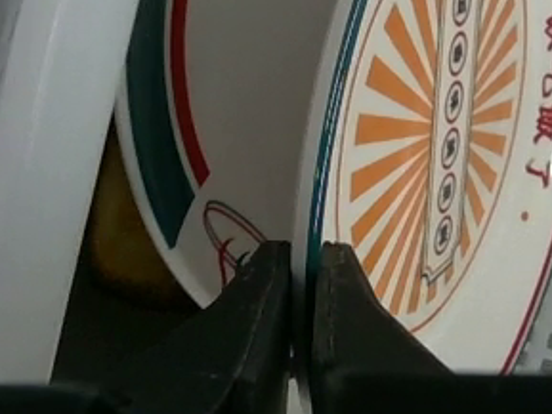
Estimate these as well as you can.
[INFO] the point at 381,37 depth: 144 millimeters
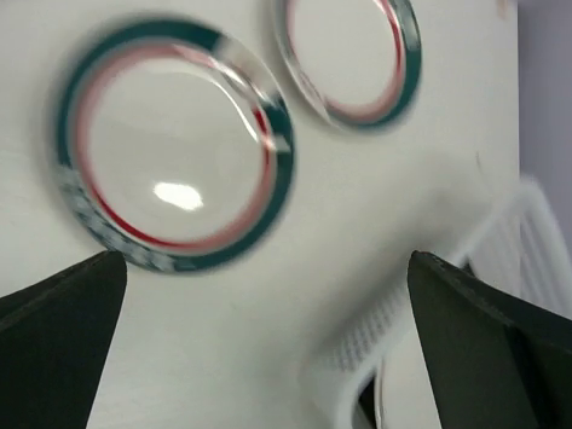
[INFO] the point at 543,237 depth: 507 millimeters
